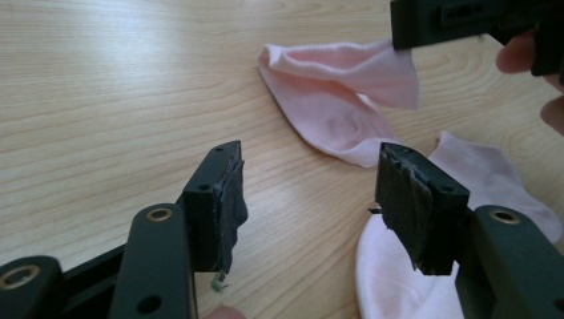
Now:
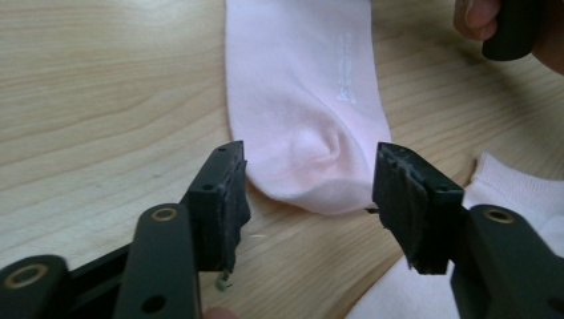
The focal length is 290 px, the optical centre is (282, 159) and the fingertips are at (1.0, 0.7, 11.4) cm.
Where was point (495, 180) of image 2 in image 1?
[452, 148]
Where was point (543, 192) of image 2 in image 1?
[484, 155]
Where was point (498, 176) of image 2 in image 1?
[454, 146]
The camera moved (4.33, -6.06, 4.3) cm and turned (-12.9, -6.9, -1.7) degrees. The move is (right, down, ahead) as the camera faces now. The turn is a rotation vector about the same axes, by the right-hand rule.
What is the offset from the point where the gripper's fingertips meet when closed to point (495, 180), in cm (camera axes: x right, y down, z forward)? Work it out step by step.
Same point in image 1: (452, 148)
Lens distortion: small
Without the rotation = (452, 148) rotated by (12.9, 6.9, 1.7) degrees = (511, 83)
Shift in y = 83 - 180 = -97 px
Pixels from centre = 83 - 159 = -76 px
Depth = (focal length * move down - pixels from centre * move ahead) / shift = (290 * (-6.06) - (-76) * 4.3) / (-97) = (-1757.4 - (-326.8)) / (-97) = -1430.6 / (-97) = 14.7 cm
Right of the camera = (x - centre x) * depth / focal length = (495 - 282) * 14.7 / 290 = 10.8 cm
Down from the camera = (y - centre y) * depth / focal length = (180 - 159) * 14.7 / 290 = 1.1 cm
Offset = (right, down, depth) - fingertips = (10.8, 1.1, 14.7) - (1.0, 0.7, 11.4) = (9.8, 0.4, 3.3) cm
Between the fingers? no
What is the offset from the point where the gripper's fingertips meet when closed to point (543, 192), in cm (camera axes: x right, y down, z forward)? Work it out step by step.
Same point in image 1: (484, 155)
Lens distortion: small
Without the rotation = (484, 155) rotated by (12.9, 6.9, 1.7) degrees = (549, 92)
Shift in y = 92 - 192 = -100 px
Pixels from centre = 92 - 159 = -67 px
Depth = (focal length * move down - pixels from centre * move ahead) / shift = (290 * (-6.06) - (-67) * 4.3) / (-100) = (-1757.4 - (-288.1)) / (-100) = -1469.3 / (-100) = 14.7 cm
Right of the camera ~ 13.4 cm
Down from the camera ~ 1.7 cm
Offset = (right, down, depth) - fingertips = (13.4, 1.7, 14.7) - (1.0, 0.7, 11.4) = (12.4, 1.0, 3.3) cm
Between the fingers? no
